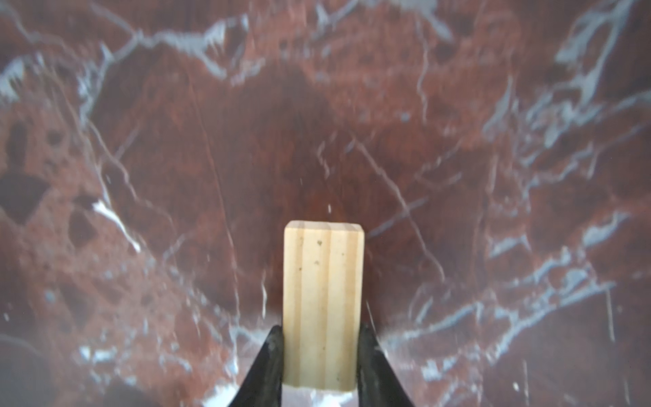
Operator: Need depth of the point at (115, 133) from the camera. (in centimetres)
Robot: 9.9
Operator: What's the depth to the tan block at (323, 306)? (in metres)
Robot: 0.082
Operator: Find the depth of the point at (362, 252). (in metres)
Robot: 0.080
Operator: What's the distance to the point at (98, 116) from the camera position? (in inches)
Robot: 3.9
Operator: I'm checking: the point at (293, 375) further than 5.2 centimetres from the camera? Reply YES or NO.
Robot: YES
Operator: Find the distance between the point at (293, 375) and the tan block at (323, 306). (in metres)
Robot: 0.028
